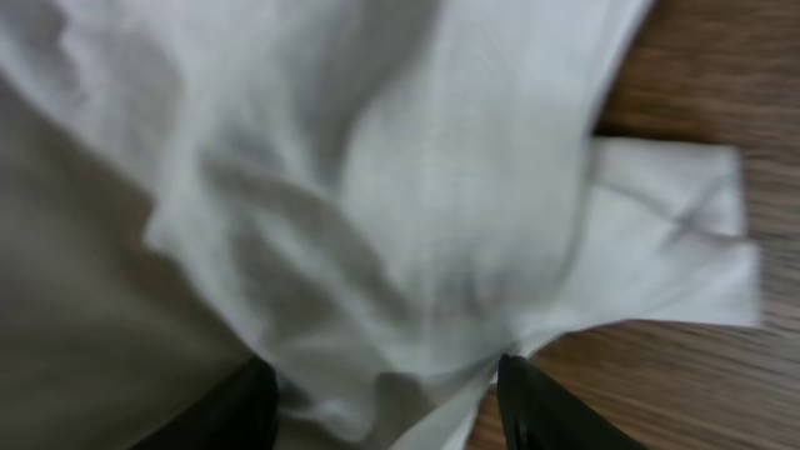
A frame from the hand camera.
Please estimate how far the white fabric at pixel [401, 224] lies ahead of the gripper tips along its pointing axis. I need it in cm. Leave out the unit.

1.0

